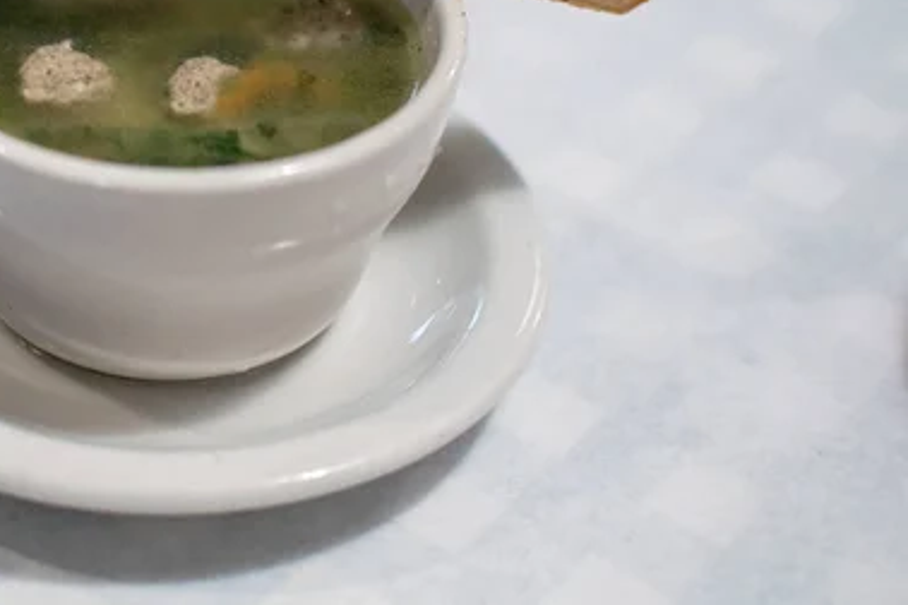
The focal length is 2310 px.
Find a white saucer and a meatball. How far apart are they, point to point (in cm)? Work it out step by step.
White saucer: at (121, 428), depth ≈ 41.4 cm
Meatball: at (318, 22), depth ≈ 43.9 cm
Difference in the image plane ≈ 8.3 cm
Depth difference = 43.9 − 41.4 = 2.5 cm
Distance = √(difference in the image plane² + depth difference²) = √(8.3² + 2.5²) = 8.7 cm
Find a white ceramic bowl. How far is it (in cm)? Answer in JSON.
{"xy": [166, 224], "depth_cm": 38.0}
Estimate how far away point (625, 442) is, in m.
0.421
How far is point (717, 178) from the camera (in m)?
0.488
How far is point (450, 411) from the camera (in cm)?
39.1
